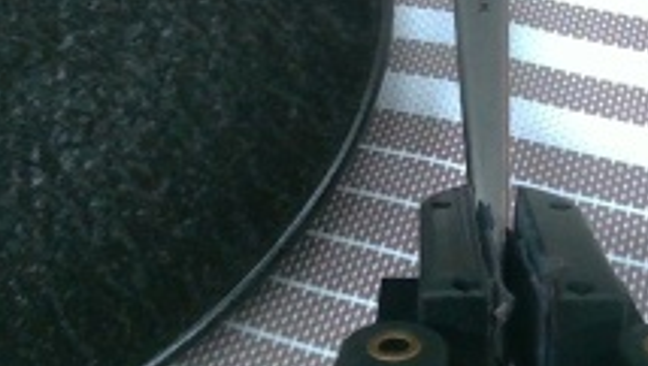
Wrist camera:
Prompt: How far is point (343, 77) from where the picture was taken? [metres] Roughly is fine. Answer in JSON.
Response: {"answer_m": 0.15}

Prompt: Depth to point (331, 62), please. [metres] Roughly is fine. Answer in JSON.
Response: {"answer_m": 0.15}

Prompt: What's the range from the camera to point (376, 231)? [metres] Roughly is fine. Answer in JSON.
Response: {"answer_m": 0.15}

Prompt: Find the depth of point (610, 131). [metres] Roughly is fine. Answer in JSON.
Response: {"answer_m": 0.15}

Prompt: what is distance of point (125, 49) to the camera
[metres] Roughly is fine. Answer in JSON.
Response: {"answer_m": 0.18}

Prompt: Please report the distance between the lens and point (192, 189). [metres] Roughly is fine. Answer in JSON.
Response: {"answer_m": 0.15}

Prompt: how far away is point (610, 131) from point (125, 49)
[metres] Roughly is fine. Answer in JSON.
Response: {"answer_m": 0.13}

